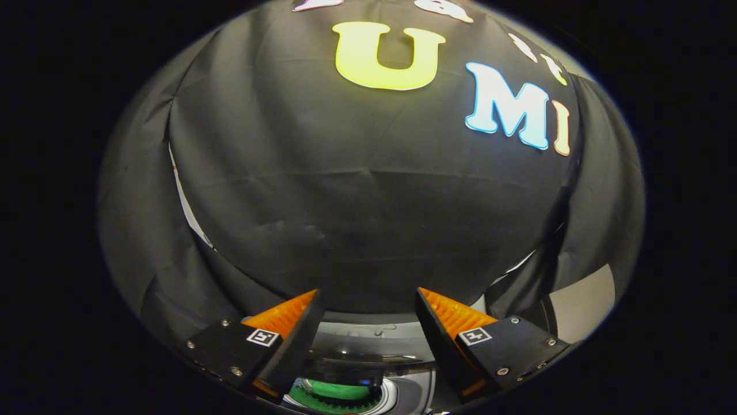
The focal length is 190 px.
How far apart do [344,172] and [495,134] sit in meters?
0.509

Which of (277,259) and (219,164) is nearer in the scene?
(219,164)

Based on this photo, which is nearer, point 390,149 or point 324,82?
point 324,82

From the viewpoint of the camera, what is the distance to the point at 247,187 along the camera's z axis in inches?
16.59

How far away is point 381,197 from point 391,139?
0.199 meters

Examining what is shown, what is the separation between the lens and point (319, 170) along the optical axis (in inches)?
19.11

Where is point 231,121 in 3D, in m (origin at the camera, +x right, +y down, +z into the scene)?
(-0.345, -0.261, 0.304)

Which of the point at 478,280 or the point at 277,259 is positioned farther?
the point at 478,280

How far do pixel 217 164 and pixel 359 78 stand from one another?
1.485ft

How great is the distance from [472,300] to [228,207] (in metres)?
1.067

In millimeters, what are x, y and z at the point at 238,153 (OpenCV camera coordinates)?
(-340, -180, 361)

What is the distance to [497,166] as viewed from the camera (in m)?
0.522

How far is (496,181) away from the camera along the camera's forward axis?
1.805 feet

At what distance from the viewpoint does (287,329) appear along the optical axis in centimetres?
7.9

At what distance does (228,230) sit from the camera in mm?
436

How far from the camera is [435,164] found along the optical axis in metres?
0.527

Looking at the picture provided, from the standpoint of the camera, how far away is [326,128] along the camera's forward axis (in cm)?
42.6

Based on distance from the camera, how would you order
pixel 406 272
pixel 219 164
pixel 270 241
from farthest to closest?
1. pixel 406 272
2. pixel 270 241
3. pixel 219 164

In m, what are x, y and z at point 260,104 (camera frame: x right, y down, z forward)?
(-0.275, -0.312, 0.319)

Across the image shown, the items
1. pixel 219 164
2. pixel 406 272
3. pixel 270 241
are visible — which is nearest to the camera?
pixel 219 164

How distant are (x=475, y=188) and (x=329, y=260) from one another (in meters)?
0.558

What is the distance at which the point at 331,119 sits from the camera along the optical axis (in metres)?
0.415

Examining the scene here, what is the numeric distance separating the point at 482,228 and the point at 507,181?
227mm
